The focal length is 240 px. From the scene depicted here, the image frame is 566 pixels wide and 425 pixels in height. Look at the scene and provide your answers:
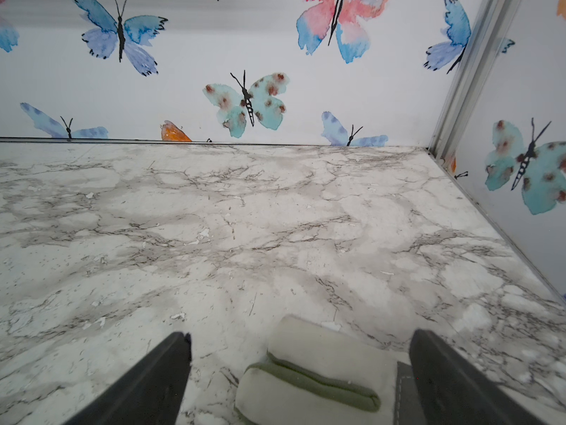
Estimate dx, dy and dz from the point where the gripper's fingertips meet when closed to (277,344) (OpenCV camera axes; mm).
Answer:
(-9, 40, 81)

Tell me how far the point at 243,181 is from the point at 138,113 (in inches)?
10.23

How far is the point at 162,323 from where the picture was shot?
20.1 cm

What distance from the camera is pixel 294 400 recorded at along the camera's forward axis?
15.0cm

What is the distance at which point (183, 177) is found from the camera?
0.361m

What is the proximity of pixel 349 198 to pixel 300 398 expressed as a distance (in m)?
0.229

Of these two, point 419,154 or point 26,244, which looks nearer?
point 26,244

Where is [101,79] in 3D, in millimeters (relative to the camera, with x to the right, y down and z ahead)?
(-306, -210, 419)

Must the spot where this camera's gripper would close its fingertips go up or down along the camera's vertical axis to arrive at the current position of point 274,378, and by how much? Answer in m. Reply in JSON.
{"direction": "down", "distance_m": 0.051}

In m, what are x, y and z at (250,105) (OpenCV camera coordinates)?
(-0.056, -0.180, 0.433)

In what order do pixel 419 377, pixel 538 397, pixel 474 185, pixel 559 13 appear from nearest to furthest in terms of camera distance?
1. pixel 419 377
2. pixel 538 397
3. pixel 559 13
4. pixel 474 185

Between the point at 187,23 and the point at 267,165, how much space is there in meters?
0.235

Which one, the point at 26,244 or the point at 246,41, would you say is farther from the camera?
the point at 246,41

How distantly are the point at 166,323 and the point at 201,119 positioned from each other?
356 mm

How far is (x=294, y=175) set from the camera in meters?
0.367

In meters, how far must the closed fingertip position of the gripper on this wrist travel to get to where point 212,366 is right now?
0.112

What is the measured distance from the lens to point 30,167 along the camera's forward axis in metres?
0.380

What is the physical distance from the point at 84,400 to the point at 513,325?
0.328m

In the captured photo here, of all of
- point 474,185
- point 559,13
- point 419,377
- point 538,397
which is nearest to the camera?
point 419,377

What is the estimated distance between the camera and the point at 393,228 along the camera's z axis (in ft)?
0.911

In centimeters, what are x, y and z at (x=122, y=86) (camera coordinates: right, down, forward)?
(-27.5, -20.2, 42.4)

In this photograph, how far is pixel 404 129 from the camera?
448 millimetres

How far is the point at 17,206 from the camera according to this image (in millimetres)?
311

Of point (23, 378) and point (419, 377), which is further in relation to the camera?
point (23, 378)

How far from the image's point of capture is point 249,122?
44.9 centimetres

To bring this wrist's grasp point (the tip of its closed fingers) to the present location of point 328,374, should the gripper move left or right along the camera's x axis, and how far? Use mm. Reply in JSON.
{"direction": "right", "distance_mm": 25}

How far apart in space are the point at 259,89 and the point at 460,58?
34.1 cm
